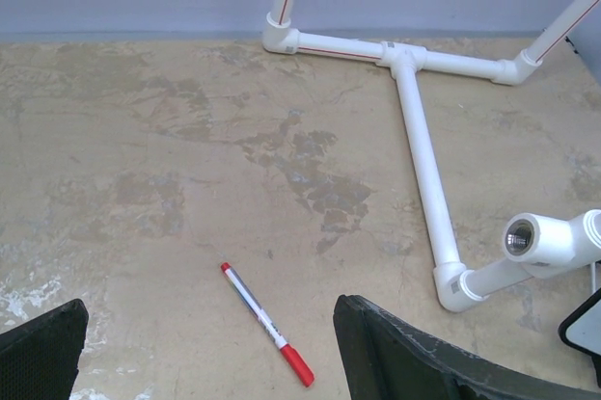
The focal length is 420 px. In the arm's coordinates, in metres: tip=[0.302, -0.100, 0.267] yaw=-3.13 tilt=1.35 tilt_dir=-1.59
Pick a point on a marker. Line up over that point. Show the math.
Marker: at (291, 356)
Going straight down, the gripper lands at: (190, 399)
Gap right in the image ≈ 0.092 m
Gap up in the image ≈ 0.039 m
Image right, in the arm's axes = (cos(yaw), sin(yaw)) = (cos(-3.13), sin(-3.13)) = (-1.000, -0.012)
Image up, in the arm's axes = (-sin(yaw), cos(yaw)) = (0.012, -1.000)
Move = gap right × image right + gap up × image up = 0.092 × (-1.000, -0.012) + 0.039 × (0.012, -1.000) = (-0.092, -0.040) m
Goal = tip + move = (0.302, -0.100) + (-0.092, -0.040) = (0.210, -0.140) m
Distance to move = √((-0.092)² + (-0.040)²) = 0.100 m
Lined up already (within 0.02 m)? 0.100 ≥ 0.02, so no
